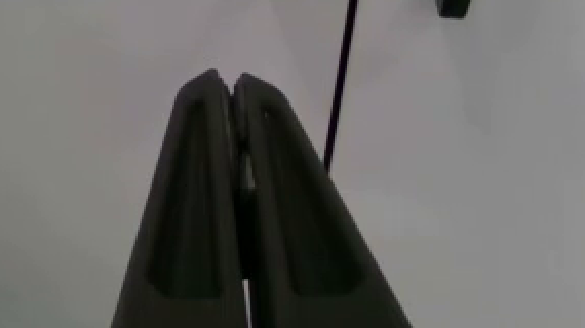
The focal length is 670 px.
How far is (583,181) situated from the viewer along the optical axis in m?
0.355

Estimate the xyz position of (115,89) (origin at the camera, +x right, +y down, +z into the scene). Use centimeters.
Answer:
(-9.4, -3.9, 35.2)

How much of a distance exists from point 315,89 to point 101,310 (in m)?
0.263

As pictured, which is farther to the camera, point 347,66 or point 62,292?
point 62,292

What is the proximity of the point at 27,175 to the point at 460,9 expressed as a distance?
0.276 meters

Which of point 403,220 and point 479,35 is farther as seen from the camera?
point 403,220

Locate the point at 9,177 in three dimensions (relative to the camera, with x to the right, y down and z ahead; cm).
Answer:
(-18.0, 1.0, 41.3)

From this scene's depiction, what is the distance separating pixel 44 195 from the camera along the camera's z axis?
41.9 cm

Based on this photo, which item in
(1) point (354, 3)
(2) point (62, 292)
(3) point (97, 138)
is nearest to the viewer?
(1) point (354, 3)

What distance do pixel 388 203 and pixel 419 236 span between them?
2.9cm

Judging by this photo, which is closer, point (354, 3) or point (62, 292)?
point (354, 3)

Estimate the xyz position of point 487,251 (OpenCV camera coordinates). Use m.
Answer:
(0.104, 0.047, 0.393)

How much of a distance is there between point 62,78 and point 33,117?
0.039 meters

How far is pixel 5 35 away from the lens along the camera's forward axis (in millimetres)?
340

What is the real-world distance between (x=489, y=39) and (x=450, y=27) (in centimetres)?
1.8

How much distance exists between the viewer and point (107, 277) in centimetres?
46.5

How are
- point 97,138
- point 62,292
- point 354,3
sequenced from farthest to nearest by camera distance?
1. point 62,292
2. point 97,138
3. point 354,3

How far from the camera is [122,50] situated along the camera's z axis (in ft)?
1.100

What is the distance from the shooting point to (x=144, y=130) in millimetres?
370

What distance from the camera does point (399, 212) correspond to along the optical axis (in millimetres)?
383

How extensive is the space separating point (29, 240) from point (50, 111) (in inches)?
4.93

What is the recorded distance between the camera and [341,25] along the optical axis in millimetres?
311

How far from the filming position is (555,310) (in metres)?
0.417
